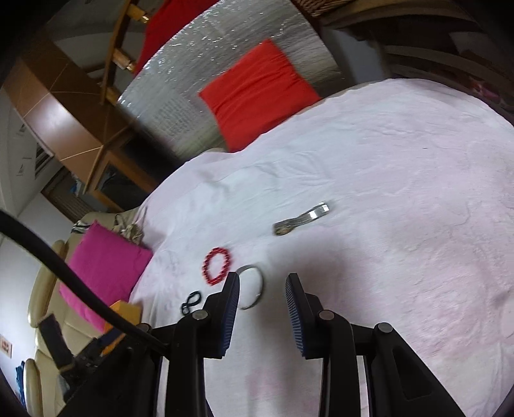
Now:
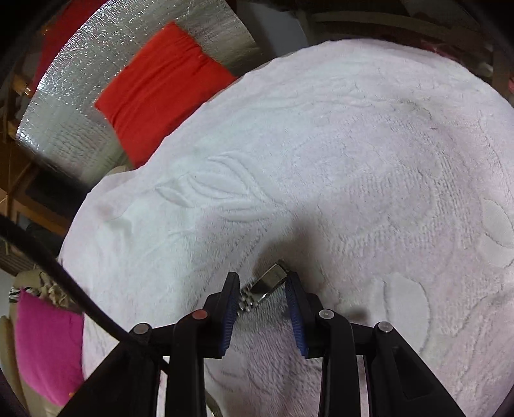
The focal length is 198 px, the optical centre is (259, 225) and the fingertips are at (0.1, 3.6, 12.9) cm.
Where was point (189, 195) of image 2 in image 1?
[281, 171]
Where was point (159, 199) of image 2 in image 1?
[258, 171]
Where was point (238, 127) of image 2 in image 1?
[317, 137]
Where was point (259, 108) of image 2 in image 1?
[332, 127]
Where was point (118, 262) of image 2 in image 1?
[213, 209]
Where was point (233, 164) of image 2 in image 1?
[311, 158]
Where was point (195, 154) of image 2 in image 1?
[287, 149]
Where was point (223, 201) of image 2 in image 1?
[302, 175]
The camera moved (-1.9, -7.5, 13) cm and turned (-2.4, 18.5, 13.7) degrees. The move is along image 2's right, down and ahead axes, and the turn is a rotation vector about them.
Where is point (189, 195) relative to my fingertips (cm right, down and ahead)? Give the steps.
Same point in image 1: (281, 171)
Lens distortion: small
Corrected for the turn = (281, 171) rotated by (2.4, -18.5, -13.7) degrees = (202, 164)
Parallax in y = 164 - 195 = -31 px
Pixels from centre = 164 - 225 = -61 px
Depth = (focal length × move down - pixels from centre × move ahead) / parallax = (198 × (-7.5) - (-61) × 13) / (-31) = (-1485 - (-793)) / (-31) = -692 / (-31) = 22.3 cm
Right of the camera ≈ -8.4 cm
Down from the camera ≈ -3.6 cm
From the fingertips = (right, down, depth) - fingertips = (-8.4, -3.6, 22.3) - (0.1, 3.6, 12.9) = (-8.5, -7.2, 9.4) cm
Between the fingers? no
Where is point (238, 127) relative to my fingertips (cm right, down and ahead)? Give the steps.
Same point in image 1: (317, 137)
Lens distortion: too large to triangulate
Estimated depth ≈ 22.9 cm
Right of the camera ≈ -2.8 cm
Down from the camera ≈ -12.5 cm
From the fingertips = (right, down, depth) - fingertips = (-2.8, -12.5, 22.9) - (0.1, 3.6, 12.9) = (-2.9, -16.1, 10.0) cm
Between the fingers? no
